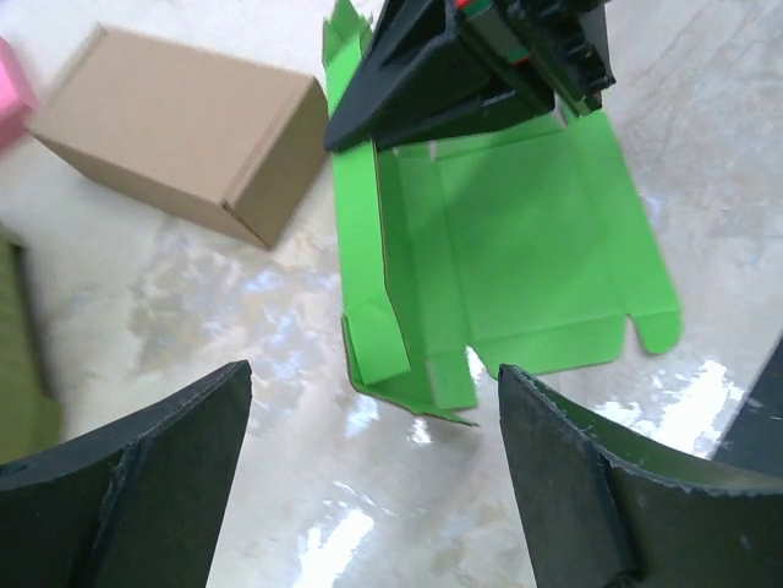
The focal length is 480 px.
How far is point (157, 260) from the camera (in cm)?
30.7
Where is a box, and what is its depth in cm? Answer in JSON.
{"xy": [211, 137], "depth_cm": 26.3}
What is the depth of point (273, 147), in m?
0.256
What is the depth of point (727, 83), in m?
0.268
